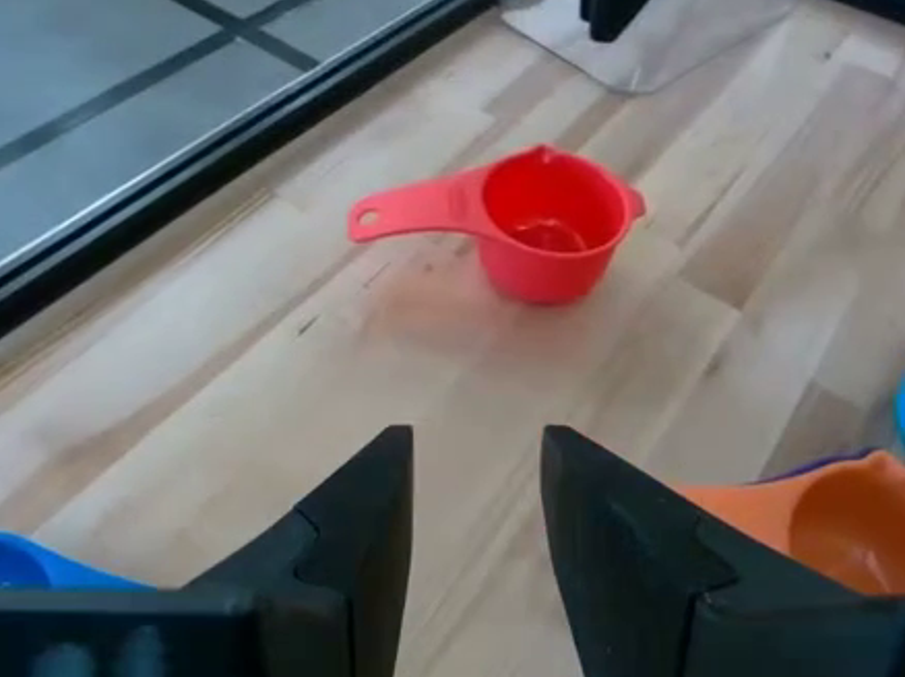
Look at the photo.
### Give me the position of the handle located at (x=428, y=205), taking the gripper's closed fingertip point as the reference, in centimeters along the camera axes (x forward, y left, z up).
(21.7, 0.9, 8.6)

